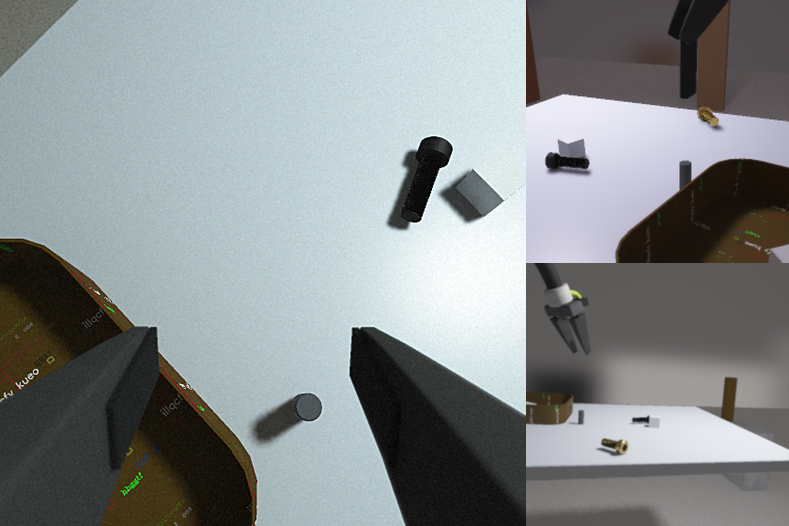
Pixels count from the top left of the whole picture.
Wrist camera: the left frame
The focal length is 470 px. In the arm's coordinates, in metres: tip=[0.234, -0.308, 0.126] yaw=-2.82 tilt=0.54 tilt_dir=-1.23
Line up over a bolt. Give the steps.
Bolt: pixel (426, 176)
Spot straight below the gripper: (258, 379)
Gap right in the picture ~ 0.125 m
Gap up in the picture ~ 0.147 m
Picture right, in the arm's axes = (cos(yaw), sin(yaw)) = (cos(-2.82), sin(-2.82)) = (-0.949, -0.316)
Picture up, in the arm's axes = (-sin(yaw), cos(yaw)) = (0.316, -0.949)
Move = gap right * picture right + gap up * picture up = 0.125 * (-0.949, -0.316) + 0.147 * (0.316, -0.949) = (-0.072, -0.179) m
New position = tip + move = (0.234, -0.308) + (-0.072, -0.179) = (0.162, -0.487) m
Length of the move = sqrt((-0.072)**2 + (-0.179)**2) = 0.193 m
Lined up to begin with (within 0.02 m)? 0.193 >= 0.02, so no
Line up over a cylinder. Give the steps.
Cylinder: pixel (306, 407)
Spot straight below the gripper: (258, 379)
Gap right in the picture ~ 0.030 m
Gap up in the picture ~ -0.017 m
Picture right, in the arm's axes = (cos(yaw), sin(yaw)) = (cos(-2.82), sin(-2.82)) = (-0.949, -0.316)
Picture up, in the arm's axes = (-sin(yaw), cos(yaw)) = (0.316, -0.949)
Move = gap right * picture right + gap up * picture up = 0.030 * (-0.949, -0.316) + (-0.017) * (0.316, -0.949) = (-0.034, 0.007) m
New position = tip + move = (0.234, -0.308) + (-0.034, 0.007) = (0.200, -0.301) m
Length of the move = sqrt((-0.034)**2 + 0.007**2) = 0.035 m
Lined up to begin with (within 0.02 m)? 0.035 >= 0.02, so no
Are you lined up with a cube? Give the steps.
Cube: pixel (493, 181)
Spot straight below the gripper: (258, 379)
Gap right in the picture ~ 0.168 m
Gap up in the picture ~ 0.137 m
Picture right, in the arm's axes = (cos(yaw), sin(yaw)) = (cos(-2.82), sin(-2.82)) = (-0.949, -0.316)
Picture up, in the arm's axes = (-sin(yaw), cos(yaw)) = (0.316, -0.949)
Move = gap right * picture right + gap up * picture up = 0.168 * (-0.949, -0.316) + 0.137 * (0.316, -0.949) = (-0.116, -0.183) m
New position = tip + move = (0.234, -0.308) + (-0.116, -0.183) = (0.118, -0.491) m
Length of the move = sqrt((-0.116)**2 + (-0.183)**2) = 0.217 m
Lined up (within 0.02 m)? 0.217 >= 0.02, so no
